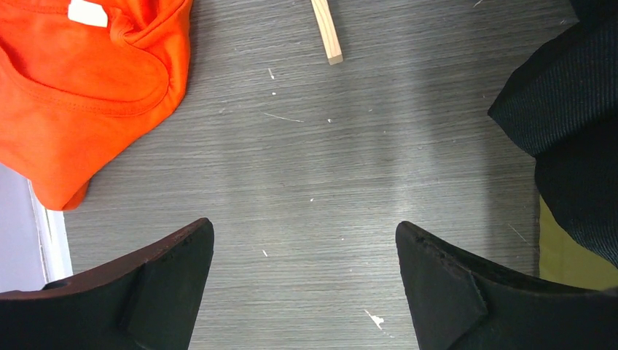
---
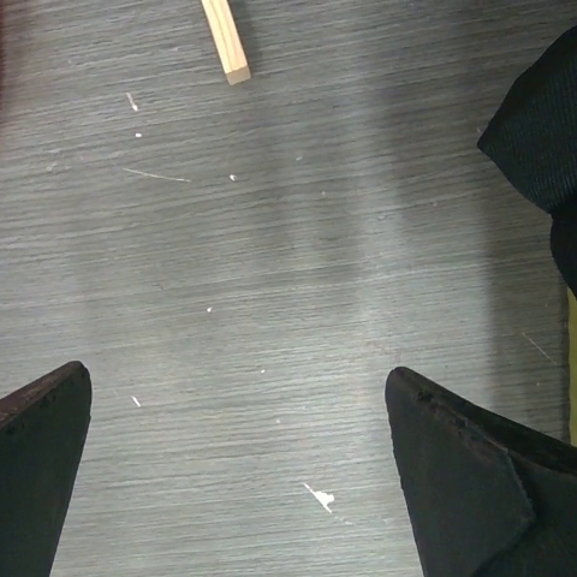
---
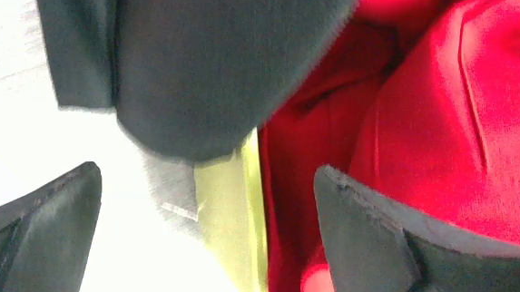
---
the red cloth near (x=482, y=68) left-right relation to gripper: right
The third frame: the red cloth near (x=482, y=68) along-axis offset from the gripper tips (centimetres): 4.5
